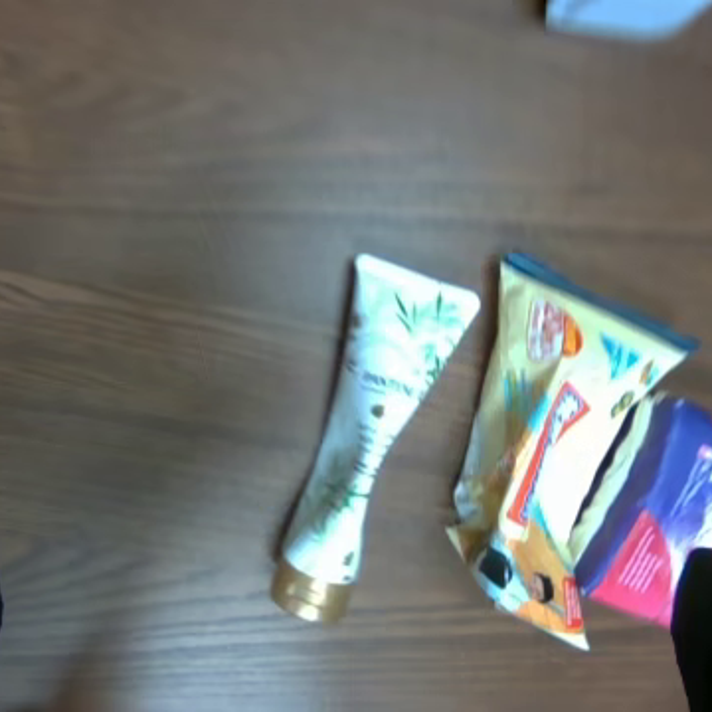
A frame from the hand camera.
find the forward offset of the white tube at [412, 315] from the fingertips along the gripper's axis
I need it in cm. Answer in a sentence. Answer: The remaining forward travel before the fingers are even with the white tube at [412, 315] is 28.4 cm.
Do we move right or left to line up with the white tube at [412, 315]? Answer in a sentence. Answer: Aligning the TCP with the white tube at [412, 315] requires a shift to the right.
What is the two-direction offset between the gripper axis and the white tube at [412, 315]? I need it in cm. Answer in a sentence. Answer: The in-plane displacement from the gripper axis to the white tube at [412, 315] amounts to 5.2 cm to the right and 7.3 cm down.
